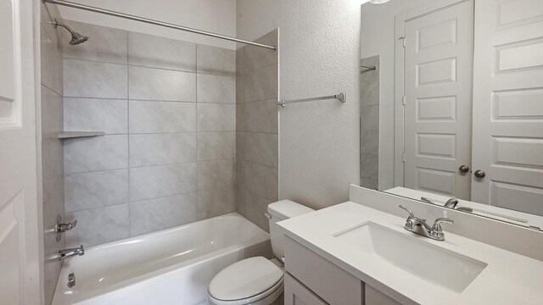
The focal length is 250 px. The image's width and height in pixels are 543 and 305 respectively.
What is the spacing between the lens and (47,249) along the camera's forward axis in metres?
1.21

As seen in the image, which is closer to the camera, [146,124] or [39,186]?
[39,186]

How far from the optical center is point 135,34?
6.44ft

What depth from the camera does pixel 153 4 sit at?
80.0 inches

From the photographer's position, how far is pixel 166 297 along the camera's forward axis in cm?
148

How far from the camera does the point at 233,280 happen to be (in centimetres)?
140

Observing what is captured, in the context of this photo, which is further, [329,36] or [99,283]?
[99,283]

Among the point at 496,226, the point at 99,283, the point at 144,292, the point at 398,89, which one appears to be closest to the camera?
the point at 496,226

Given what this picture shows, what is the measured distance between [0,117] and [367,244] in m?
1.19

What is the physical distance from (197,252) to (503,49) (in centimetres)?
235

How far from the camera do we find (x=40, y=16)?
3.63 ft

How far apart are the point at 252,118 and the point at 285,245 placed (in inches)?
55.7

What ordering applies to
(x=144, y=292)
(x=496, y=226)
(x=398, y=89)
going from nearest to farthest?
(x=496, y=226) < (x=398, y=89) < (x=144, y=292)

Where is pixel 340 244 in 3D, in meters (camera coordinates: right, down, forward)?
(0.25, 0.33, 0.90)

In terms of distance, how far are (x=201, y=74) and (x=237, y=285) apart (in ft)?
5.81

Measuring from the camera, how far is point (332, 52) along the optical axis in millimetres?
1474

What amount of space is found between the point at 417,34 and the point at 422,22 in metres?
0.05

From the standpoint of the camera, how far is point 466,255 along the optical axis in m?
0.81

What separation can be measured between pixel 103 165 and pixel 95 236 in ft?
1.80

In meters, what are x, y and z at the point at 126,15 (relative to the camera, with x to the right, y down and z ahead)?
(-0.82, -0.78, 1.41)

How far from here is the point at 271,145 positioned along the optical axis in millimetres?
2041

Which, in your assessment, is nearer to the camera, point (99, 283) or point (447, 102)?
point (447, 102)

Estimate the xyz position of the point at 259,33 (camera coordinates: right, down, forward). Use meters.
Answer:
(-0.11, -1.03, 2.15)
